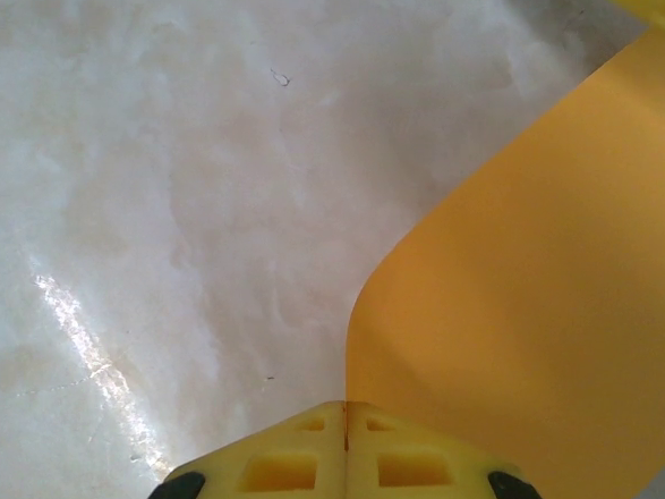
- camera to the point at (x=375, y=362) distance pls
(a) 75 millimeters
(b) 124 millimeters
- b
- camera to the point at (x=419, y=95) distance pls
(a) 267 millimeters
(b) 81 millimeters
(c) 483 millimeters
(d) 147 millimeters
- d
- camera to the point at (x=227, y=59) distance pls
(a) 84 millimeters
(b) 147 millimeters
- b
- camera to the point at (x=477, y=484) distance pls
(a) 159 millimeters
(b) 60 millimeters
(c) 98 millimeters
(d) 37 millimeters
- b
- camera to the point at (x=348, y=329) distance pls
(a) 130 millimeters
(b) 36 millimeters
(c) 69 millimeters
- a
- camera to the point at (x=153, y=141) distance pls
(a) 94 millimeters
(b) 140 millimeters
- b
